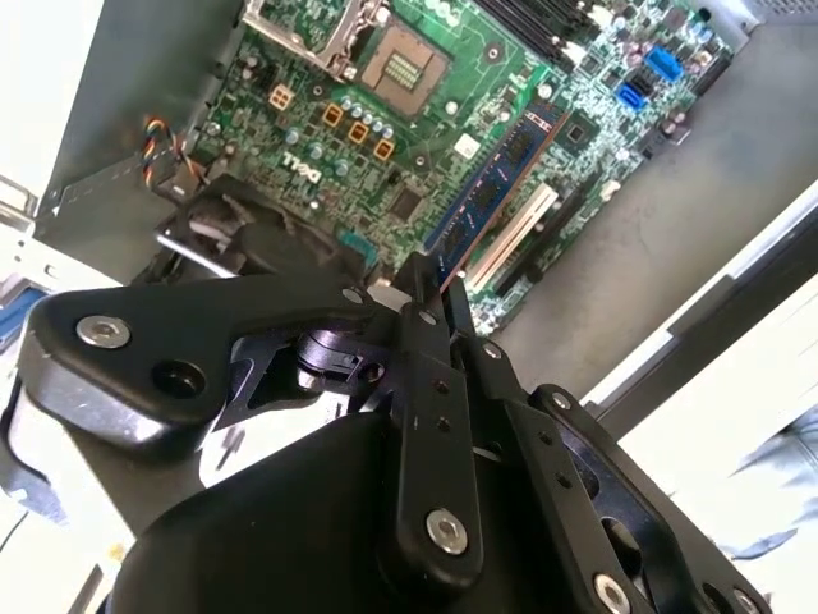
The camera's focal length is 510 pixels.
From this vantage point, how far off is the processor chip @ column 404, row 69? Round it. 30 centimetres
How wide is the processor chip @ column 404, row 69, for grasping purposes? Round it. 4 centimetres
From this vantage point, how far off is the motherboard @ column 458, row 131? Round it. 32 centimetres
